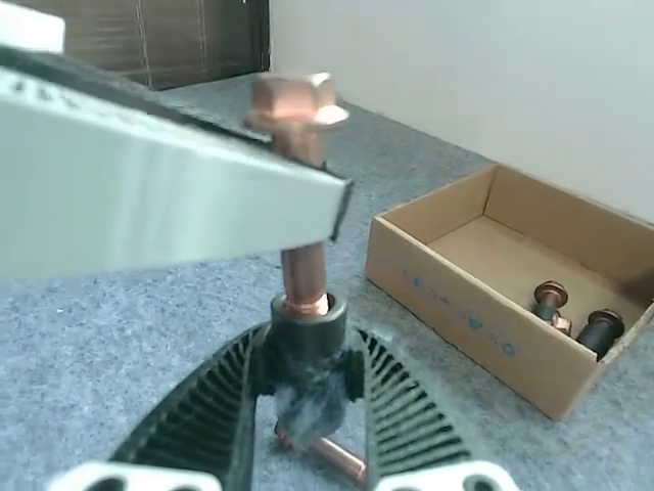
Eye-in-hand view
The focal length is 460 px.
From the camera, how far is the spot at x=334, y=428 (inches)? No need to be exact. 5 inches
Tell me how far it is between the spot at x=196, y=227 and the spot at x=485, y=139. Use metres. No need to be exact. 0.48 metres
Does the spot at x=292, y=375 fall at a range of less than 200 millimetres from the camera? Yes
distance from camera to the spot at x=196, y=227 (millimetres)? 68 millimetres
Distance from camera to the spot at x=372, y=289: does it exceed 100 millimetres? Yes
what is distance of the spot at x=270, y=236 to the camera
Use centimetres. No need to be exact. 8 centimetres
